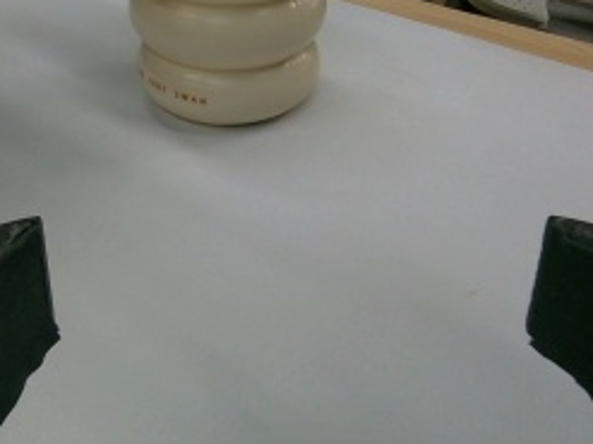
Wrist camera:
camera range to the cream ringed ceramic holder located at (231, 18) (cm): 23.3
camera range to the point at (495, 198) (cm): 25.1
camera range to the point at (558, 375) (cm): 18.5
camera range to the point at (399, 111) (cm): 29.9
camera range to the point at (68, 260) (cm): 20.3
